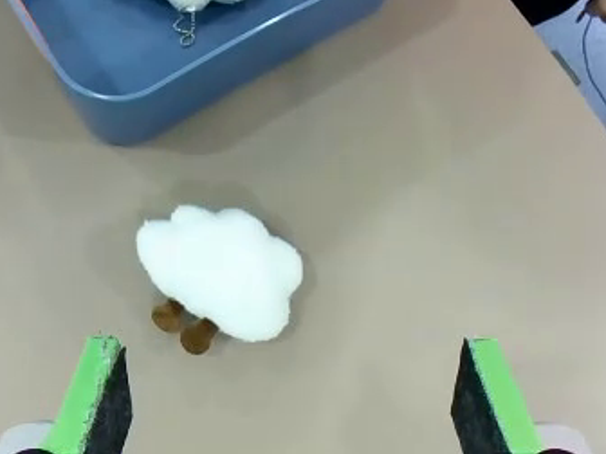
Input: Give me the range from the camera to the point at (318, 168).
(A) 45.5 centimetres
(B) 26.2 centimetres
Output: A
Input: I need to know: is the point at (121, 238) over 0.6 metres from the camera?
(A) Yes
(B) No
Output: B
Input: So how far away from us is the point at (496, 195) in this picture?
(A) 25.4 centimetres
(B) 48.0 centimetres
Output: B
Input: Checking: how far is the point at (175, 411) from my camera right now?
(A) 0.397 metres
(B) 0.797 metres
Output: A
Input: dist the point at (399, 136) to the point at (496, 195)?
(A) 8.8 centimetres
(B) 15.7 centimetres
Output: A
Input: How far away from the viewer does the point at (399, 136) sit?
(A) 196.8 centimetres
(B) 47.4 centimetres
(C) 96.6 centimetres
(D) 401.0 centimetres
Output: B
